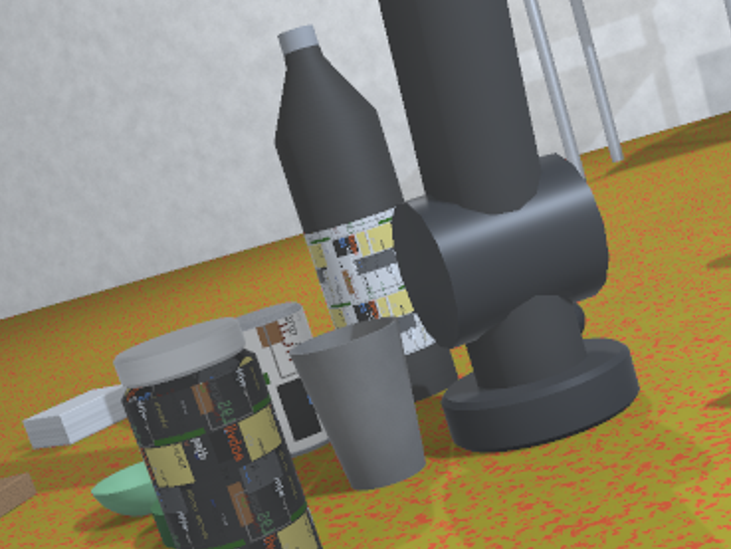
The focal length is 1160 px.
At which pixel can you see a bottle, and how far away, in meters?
(349, 203), 0.927 meters

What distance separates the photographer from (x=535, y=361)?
734 mm

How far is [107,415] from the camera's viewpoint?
1302mm

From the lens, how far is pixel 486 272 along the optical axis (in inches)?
27.94

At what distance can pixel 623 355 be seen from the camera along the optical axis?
2.431ft

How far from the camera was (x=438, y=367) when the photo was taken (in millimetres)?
953

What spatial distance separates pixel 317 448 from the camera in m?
0.891

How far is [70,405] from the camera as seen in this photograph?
4.284 ft

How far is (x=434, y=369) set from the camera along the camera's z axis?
3.116 feet
